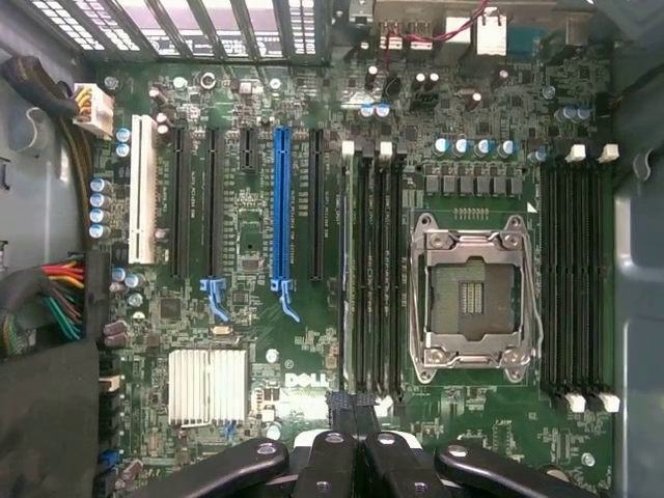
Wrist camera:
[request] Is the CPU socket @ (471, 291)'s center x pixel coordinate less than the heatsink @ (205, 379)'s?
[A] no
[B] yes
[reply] A
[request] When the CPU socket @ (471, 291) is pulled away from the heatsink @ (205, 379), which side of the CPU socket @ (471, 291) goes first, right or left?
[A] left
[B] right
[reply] B
